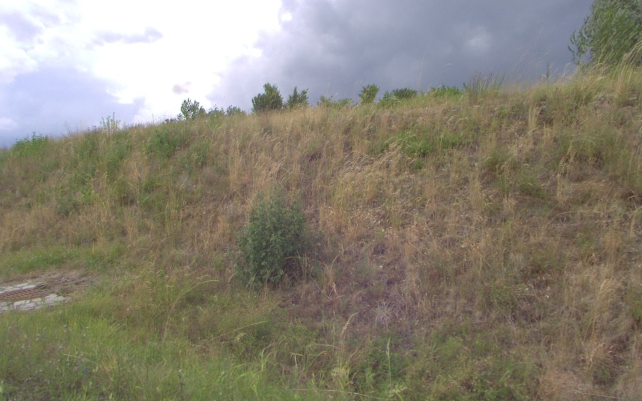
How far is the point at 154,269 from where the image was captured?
751cm

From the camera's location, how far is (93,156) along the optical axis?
12.9m

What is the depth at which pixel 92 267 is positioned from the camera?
25.8 ft

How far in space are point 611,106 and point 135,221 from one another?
26.6ft

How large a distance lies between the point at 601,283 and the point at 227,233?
523 centimetres

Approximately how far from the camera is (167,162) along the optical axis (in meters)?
11.1

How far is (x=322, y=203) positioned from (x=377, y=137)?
6.93 feet

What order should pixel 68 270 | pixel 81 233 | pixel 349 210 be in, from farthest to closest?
pixel 81 233
pixel 68 270
pixel 349 210

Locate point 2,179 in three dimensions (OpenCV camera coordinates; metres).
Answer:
(-10.31, -0.64, 15.41)

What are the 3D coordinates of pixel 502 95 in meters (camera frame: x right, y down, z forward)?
(3.53, -1.99, 9.67)

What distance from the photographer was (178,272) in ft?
23.8

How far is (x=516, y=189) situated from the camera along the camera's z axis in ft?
22.2

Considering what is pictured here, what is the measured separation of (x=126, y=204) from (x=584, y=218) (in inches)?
326

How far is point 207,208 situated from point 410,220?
3915 millimetres

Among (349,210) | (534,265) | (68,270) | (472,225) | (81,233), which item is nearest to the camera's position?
(534,265)

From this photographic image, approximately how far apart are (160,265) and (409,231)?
12.5 ft

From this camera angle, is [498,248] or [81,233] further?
[81,233]

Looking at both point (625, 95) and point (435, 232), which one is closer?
point (435, 232)

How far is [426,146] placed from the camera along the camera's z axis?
8.13 m

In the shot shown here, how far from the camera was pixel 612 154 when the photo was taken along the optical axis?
6425mm

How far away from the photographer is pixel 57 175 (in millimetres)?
13257

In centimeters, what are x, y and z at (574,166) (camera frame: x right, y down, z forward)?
(339, -43, 668)

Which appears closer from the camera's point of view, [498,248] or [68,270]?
[498,248]
